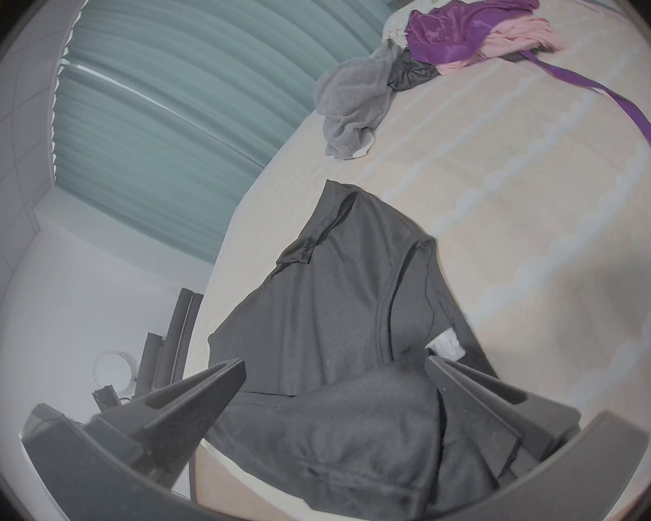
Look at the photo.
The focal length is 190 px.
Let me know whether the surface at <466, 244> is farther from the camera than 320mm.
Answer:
No.
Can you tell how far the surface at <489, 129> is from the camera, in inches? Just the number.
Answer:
5.4
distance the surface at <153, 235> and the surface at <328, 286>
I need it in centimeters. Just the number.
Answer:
272.6
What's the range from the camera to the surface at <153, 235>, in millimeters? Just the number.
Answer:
1911
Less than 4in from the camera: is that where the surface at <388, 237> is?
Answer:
No.
